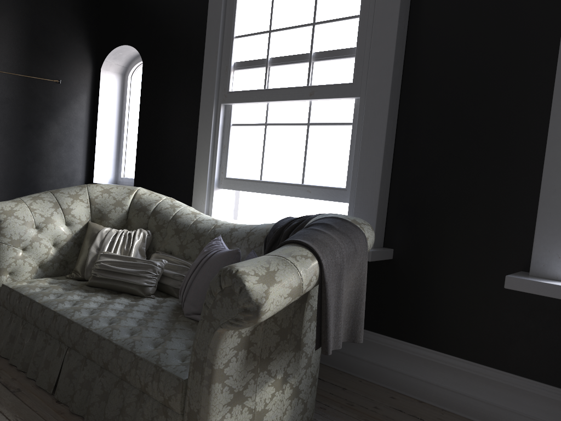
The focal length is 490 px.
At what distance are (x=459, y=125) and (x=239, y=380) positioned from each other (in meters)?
2.00

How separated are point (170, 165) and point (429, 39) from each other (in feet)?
8.85

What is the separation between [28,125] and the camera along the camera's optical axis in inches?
202

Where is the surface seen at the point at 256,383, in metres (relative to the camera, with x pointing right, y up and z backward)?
(-0.10, -0.70, -2.08)

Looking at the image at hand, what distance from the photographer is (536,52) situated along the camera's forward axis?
268cm

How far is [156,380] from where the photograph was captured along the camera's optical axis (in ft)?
6.96

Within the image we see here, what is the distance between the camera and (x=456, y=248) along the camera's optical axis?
2.95m

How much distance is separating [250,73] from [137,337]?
2.41m

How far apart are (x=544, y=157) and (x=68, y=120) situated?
4.81 meters

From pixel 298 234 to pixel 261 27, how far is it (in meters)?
2.36

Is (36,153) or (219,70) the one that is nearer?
(219,70)

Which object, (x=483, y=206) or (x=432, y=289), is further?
(x=432, y=289)

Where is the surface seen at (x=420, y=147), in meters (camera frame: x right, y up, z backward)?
(0.90, 0.46, -3.11)

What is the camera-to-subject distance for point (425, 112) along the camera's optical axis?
10.1 feet

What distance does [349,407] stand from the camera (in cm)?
286

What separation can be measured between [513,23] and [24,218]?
11.2 feet

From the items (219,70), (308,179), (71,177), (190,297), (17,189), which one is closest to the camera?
(190,297)

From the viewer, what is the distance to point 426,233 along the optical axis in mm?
3078

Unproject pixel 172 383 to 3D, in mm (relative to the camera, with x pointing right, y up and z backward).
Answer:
(-455, -690, -2055)

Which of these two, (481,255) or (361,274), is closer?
(361,274)

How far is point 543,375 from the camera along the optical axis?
2.65 metres

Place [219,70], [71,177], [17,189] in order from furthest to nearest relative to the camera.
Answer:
[71,177] → [17,189] → [219,70]

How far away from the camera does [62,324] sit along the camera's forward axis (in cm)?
270
